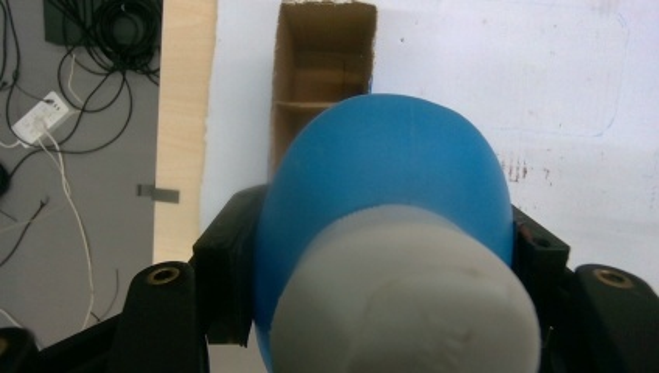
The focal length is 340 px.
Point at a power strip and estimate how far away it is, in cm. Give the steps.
Pixel: (47, 117)
Edge pixels: (20, 139), (64, 100)
Apparent span = sqrt((64 - 20)^2 + (139 - 100)^2) = 59 px
Physical span: about 21.7 cm
Distance = focal length * physical span / apparent span = 340 * 21.7 / 59 = 125.1 cm
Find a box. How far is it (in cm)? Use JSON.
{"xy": [322, 61], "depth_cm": 48.8}
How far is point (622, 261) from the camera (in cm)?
51.3
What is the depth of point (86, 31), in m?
1.129
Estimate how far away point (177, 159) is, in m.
0.537
